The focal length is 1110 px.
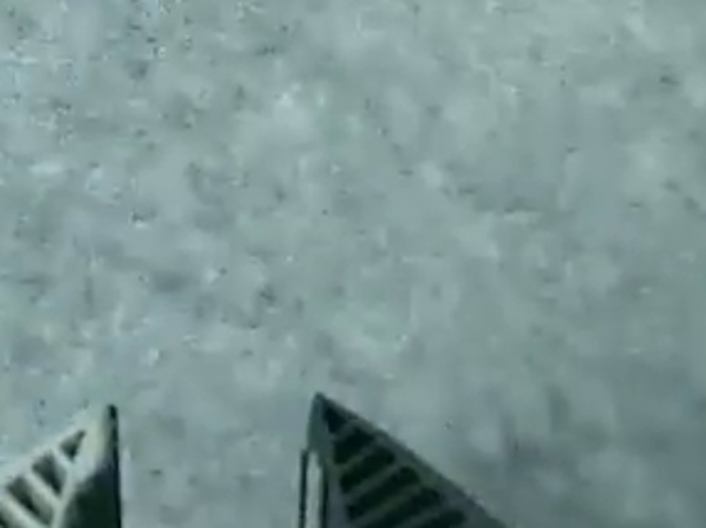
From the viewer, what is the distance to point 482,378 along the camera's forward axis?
169 mm

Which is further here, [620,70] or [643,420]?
[620,70]

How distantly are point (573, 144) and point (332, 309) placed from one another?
49 millimetres

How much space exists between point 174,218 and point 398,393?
0.146 ft

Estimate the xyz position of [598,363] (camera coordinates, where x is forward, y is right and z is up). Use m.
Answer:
(0.172, 0.037, -0.015)

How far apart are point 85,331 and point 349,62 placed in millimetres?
63

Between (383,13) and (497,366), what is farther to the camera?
(383,13)

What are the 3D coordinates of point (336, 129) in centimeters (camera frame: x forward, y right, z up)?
(18.2, -0.3, 2.2)

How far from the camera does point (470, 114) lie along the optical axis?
186mm

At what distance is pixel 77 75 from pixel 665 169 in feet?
0.318

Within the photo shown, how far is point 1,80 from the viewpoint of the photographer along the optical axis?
0.180 metres

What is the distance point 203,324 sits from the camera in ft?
0.550

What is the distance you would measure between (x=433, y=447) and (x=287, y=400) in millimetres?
22

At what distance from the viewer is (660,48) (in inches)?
7.63

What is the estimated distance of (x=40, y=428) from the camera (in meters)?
0.160

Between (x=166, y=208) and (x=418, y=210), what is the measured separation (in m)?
0.040

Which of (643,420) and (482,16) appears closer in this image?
(643,420)

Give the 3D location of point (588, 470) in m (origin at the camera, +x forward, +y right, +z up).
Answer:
(0.165, 0.034, -0.030)

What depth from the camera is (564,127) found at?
186mm

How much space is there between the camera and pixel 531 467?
16.5 centimetres

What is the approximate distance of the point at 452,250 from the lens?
0.176m
